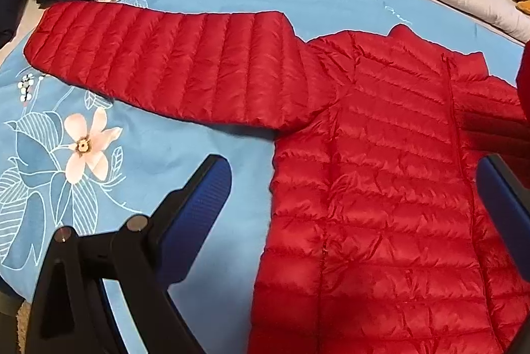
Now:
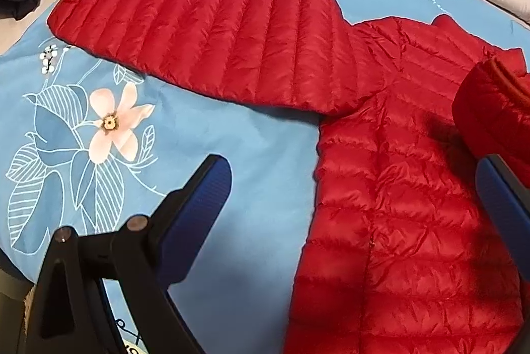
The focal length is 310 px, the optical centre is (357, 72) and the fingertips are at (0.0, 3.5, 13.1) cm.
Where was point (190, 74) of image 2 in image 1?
[152, 98]
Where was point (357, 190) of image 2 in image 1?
[308, 200]
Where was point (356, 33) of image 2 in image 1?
[308, 49]
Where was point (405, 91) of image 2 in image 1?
[358, 102]
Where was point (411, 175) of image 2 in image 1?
[362, 184]
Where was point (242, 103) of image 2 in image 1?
[200, 122]
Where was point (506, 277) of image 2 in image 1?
[465, 280]
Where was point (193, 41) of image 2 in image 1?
[154, 65]
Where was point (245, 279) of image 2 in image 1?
[208, 286]
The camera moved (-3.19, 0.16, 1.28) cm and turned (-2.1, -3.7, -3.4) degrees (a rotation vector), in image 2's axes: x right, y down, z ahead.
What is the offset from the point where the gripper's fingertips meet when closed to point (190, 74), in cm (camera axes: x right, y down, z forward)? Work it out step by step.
Same point in image 1: (152, 98)
Lens distortion: too large to triangulate
Estimated depth ≈ 27.3 cm
Right of the camera ≈ -16.5 cm
Down from the camera ≈ 0.2 cm
Offset = (right, down, depth) - fingertips = (-16.5, 0.2, 27.3) - (0.0, 3.5, 13.1) = (-16.5, -3.3, 14.2) cm
If I closed now, would that point be between the fingertips? no
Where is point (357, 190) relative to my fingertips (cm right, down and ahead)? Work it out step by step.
Same point in image 1: (308, 200)
Lens distortion: too large to triangulate
Estimated depth ≈ 24.7 cm
Right of the camera ≈ 0.0 cm
Down from the camera ≈ 9.9 cm
Offset = (right, down, depth) - fingertips = (0.0, 9.9, 24.7) - (0.0, 3.5, 13.1) = (0.0, 6.4, 11.6) cm
If I closed now, would that point be between the fingertips? no
